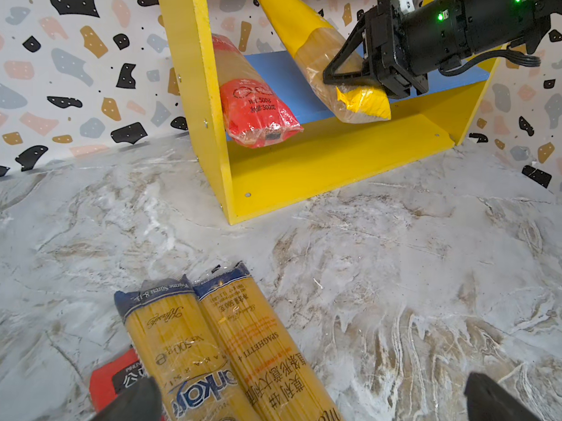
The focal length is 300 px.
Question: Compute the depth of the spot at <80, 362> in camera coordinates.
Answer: I'd say 13.2 in.

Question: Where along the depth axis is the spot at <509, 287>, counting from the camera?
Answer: It's roughly 15.2 in from the lens.

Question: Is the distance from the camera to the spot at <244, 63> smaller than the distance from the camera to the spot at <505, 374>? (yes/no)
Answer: No

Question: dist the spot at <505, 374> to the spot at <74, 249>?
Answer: 21.8 in

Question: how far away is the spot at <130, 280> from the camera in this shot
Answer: I'd say 15.9 in.

